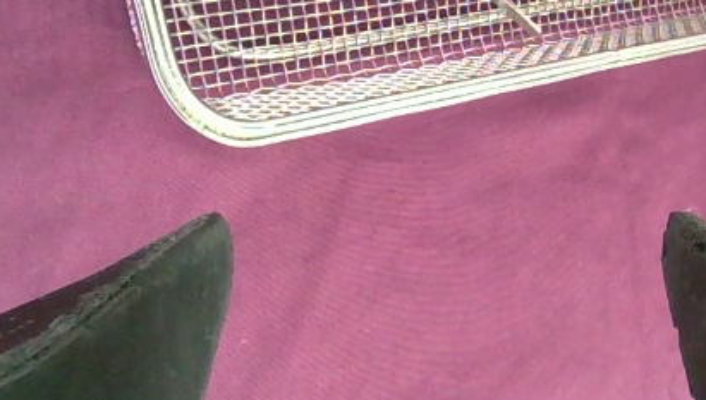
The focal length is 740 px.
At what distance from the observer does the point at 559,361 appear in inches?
14.09

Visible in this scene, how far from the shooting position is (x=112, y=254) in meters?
0.268

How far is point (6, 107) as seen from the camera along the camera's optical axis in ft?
0.808

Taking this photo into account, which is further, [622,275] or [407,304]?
[622,275]

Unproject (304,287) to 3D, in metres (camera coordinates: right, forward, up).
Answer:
(-0.018, 0.298, -0.034)

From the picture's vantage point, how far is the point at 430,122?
1.000 feet

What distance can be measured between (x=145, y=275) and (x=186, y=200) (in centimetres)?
16.1

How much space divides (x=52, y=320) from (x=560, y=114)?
0.272 metres

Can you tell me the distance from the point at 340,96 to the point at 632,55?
0.102 metres

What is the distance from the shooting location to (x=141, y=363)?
11.3 centimetres

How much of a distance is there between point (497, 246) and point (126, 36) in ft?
0.578

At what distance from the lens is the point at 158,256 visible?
123mm

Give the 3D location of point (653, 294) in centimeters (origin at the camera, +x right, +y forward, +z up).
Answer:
(15.8, 37.5, -5.0)

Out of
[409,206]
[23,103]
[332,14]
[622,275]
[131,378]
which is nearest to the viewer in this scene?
[131,378]

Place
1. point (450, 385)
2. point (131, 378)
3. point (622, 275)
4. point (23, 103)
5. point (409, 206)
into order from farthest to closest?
point (622, 275), point (450, 385), point (409, 206), point (23, 103), point (131, 378)

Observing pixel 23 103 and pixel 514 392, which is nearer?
pixel 23 103

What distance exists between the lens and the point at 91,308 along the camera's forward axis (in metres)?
0.101

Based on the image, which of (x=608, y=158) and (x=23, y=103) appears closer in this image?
(x=23, y=103)

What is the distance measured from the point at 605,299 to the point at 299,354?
0.158 m

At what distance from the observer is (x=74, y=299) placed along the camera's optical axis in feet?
0.348

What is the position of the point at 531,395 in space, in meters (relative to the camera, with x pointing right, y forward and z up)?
(0.086, 0.355, -0.094)

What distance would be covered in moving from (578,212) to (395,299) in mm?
100

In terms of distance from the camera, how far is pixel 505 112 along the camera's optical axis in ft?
1.043
